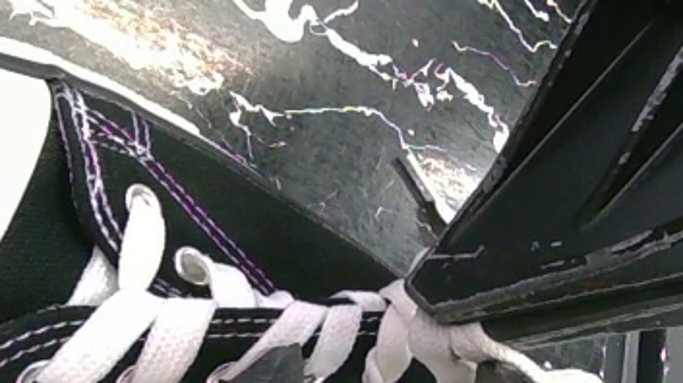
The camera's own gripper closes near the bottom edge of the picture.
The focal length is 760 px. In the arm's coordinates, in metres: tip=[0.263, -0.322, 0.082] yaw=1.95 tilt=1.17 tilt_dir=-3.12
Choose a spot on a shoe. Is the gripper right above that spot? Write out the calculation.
Shoe: pixel (26, 269)
Where the gripper would land: (378, 369)
Error right in the picture ≈ -0.061 m
Error up in the picture ≈ 0.016 m
Picture right, in the arm's axes = (cos(yaw), sin(yaw)) = (cos(1.95), sin(1.95)) = (-0.370, 0.929)
Picture up, in the arm's axes = (-sin(yaw), cos(yaw)) = (-0.929, -0.370)
Move = error right × picture right + error up × picture up = -0.061 × (-0.370, 0.929) + 0.016 × (-0.929, -0.370) = (0.008, -0.063) m
Target = tip + move = (0.263, -0.322) + (0.008, -0.063) = (0.271, -0.385) m
Length of the move = √(0.008² + (-0.063)²) = 0.064 m
Lined up (within 0.02 m)? 0.064 ≥ 0.02, so no
